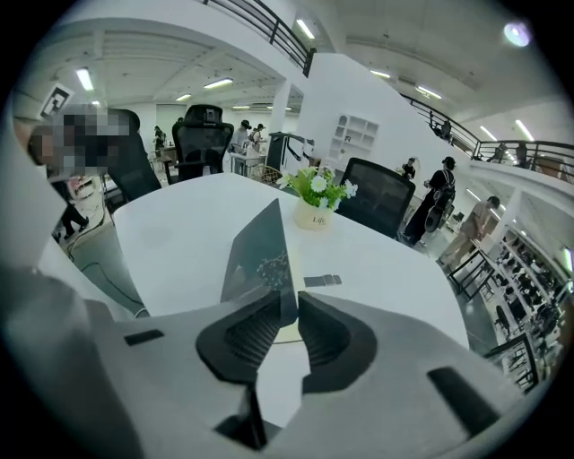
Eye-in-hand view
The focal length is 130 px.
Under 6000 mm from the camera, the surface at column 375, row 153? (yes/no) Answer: yes
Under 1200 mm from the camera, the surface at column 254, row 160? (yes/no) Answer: no
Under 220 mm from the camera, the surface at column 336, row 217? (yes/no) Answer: no
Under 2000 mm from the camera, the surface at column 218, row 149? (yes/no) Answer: yes
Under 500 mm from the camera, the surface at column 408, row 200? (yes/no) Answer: no
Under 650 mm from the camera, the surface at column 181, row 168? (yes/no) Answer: no
